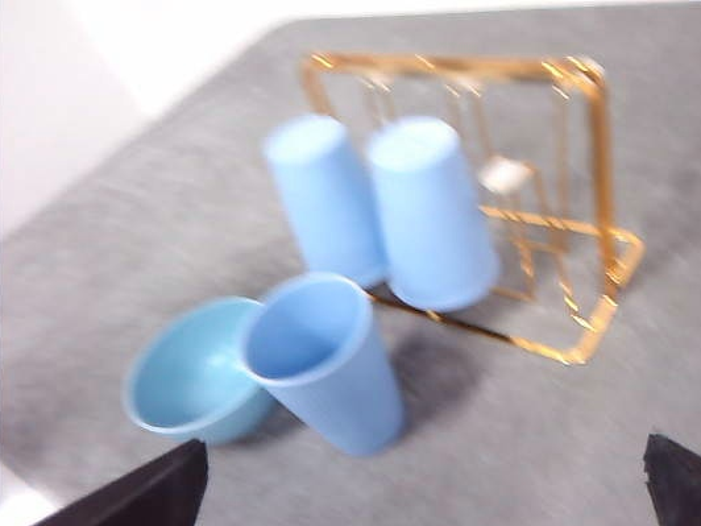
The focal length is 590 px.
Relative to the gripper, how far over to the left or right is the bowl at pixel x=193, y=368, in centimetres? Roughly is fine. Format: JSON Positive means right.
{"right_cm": -19}
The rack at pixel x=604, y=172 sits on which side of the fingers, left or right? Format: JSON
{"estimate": "right"}
